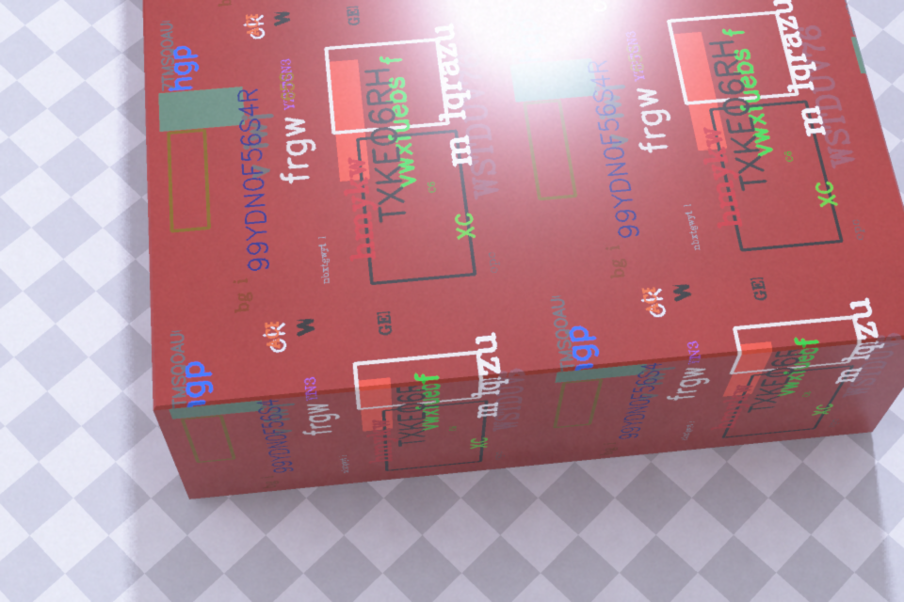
**What depth does the camera see point (587, 410) at in centimetres? Roughly is fine. Reply in plain English.**
Maybe 40 centimeters.

**Let me know the depth of point (733, 24). Measure in centimetres. Roughly is fine. Reply in plain English.**
Point (733, 24) sits about 43 centimeters away.

**Looking at this photo, what's the depth of point (129, 374) in centimetres? Roughly is fine. Reply in plain English.**
Roughly 45 centimeters.

